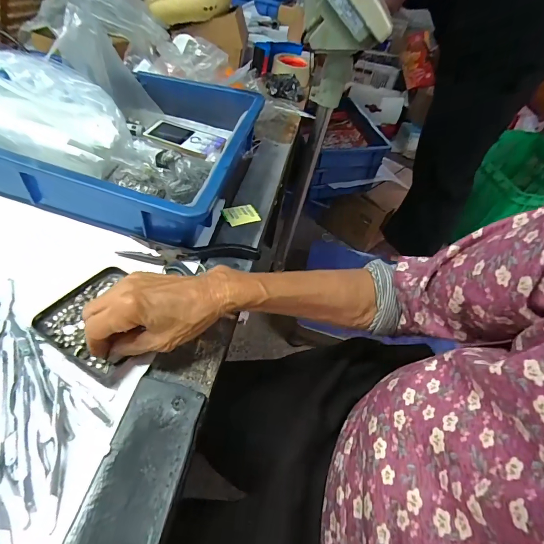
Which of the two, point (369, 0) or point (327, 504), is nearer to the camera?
point (327, 504)

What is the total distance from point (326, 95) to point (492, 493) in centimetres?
75.6

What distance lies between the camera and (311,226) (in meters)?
1.511

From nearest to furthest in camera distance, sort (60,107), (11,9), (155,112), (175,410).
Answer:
(175,410) → (60,107) → (155,112) → (11,9)

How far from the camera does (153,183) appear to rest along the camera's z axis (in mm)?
426

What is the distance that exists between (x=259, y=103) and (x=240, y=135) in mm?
114

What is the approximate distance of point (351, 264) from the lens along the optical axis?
5.718ft

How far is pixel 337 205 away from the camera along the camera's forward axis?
4.767ft

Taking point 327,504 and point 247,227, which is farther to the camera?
point 247,227

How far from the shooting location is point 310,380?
44.1 cm

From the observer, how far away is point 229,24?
767 millimetres

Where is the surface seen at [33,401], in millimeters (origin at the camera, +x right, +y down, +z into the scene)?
(-182, 98, 251)

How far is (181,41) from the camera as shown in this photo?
0.577m

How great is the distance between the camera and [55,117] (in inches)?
15.20

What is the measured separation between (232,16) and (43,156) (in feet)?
1.964

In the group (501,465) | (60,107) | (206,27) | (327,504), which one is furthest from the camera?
(206,27)

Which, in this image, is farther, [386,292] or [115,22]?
[115,22]

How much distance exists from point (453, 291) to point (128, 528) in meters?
0.286

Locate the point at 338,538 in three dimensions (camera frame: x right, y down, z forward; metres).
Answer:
(0.051, 0.210, 0.283)

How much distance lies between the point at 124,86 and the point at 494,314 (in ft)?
1.821

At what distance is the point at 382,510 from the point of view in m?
0.247

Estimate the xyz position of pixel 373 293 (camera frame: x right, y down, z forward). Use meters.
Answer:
(0.100, 0.020, 0.351)

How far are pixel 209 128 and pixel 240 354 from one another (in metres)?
0.423
